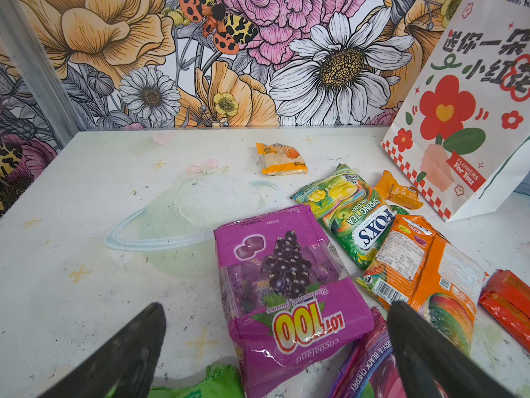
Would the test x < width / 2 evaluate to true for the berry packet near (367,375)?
No.
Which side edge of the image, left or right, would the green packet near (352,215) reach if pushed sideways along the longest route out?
Left.
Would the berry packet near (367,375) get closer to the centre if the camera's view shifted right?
Yes.
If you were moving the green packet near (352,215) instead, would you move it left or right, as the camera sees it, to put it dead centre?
Left.
